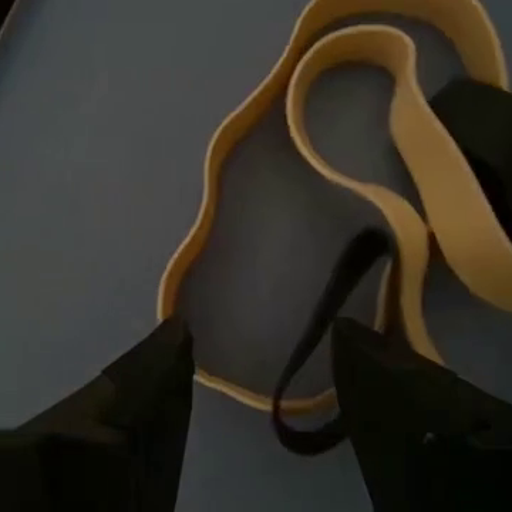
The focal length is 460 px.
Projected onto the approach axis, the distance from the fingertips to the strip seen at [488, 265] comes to 0.009 metres.
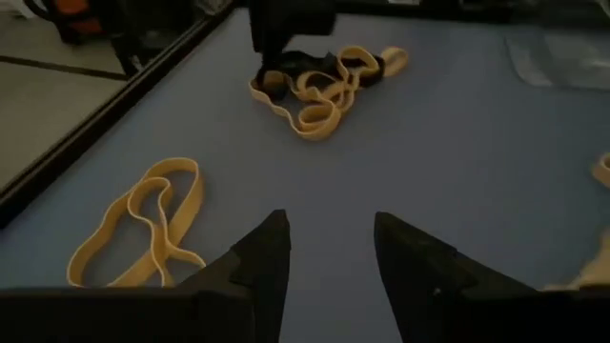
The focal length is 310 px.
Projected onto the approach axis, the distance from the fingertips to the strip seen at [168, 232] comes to 0.124 metres.
